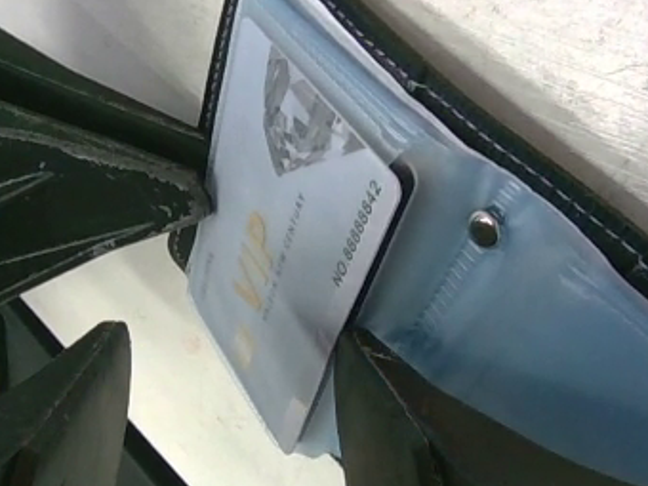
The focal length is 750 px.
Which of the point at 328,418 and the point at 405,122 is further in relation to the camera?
the point at 328,418

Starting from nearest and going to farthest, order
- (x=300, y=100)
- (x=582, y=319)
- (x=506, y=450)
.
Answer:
(x=506, y=450)
(x=582, y=319)
(x=300, y=100)

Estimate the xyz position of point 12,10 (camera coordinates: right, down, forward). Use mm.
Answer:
(-112, -84, 261)

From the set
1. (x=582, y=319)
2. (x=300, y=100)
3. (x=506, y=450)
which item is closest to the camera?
(x=506, y=450)

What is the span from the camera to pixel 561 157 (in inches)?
4.75

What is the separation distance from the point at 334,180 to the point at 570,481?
0.073m

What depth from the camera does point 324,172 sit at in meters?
0.137

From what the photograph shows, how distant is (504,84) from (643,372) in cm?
4.9

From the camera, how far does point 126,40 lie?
0.208 meters

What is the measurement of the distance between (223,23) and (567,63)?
3.05 inches

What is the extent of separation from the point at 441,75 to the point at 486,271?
0.034 metres

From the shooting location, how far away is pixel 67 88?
0.173 metres

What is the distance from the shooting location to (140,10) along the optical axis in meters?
0.198

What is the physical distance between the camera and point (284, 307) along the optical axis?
0.527ft

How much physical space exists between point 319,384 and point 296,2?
77mm

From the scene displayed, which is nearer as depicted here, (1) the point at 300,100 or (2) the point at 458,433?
(2) the point at 458,433

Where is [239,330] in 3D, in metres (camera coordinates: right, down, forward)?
(-0.021, 0.021, 0.179)

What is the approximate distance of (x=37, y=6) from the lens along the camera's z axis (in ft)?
0.805

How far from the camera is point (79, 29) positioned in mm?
227

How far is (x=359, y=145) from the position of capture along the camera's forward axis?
5.03 inches

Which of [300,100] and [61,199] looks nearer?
[300,100]

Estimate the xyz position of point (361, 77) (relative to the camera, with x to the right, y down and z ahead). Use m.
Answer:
(0.006, -0.029, 0.132)
